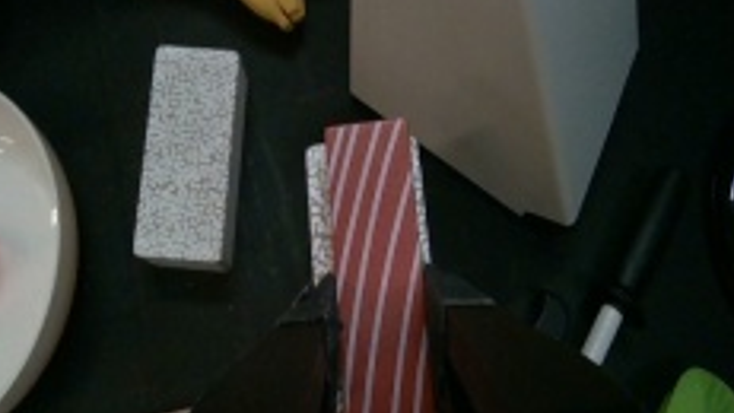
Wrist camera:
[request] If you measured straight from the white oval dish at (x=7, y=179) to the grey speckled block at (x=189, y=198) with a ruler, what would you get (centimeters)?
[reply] 7.4 centimeters
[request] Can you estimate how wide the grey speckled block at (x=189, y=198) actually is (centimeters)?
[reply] 3.4 centimeters
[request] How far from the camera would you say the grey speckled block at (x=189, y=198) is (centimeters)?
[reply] 18.3 centimeters
